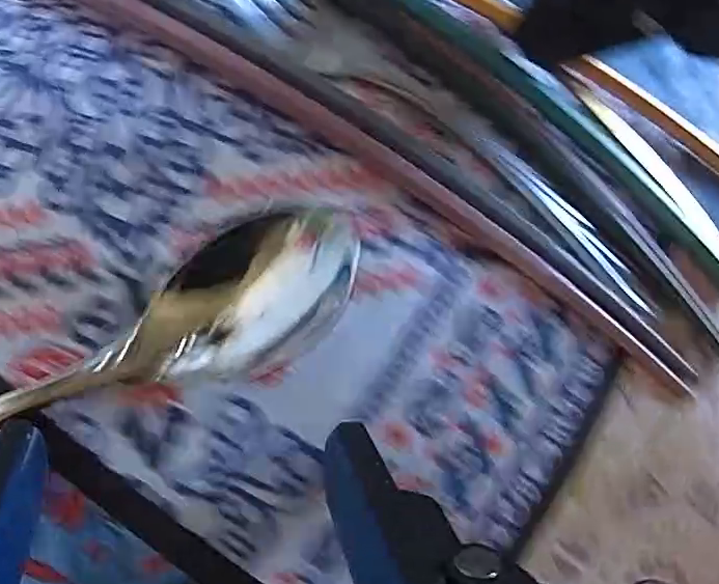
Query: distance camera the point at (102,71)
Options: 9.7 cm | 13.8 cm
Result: 13.8 cm
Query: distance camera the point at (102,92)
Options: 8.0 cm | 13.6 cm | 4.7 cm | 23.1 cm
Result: 13.6 cm
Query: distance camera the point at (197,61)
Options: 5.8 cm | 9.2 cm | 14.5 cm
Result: 14.5 cm
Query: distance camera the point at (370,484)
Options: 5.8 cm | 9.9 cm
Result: 9.9 cm
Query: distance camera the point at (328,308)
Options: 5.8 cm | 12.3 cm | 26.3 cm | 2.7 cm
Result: 12.3 cm
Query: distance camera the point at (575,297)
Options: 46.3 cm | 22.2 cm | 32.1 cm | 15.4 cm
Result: 15.4 cm
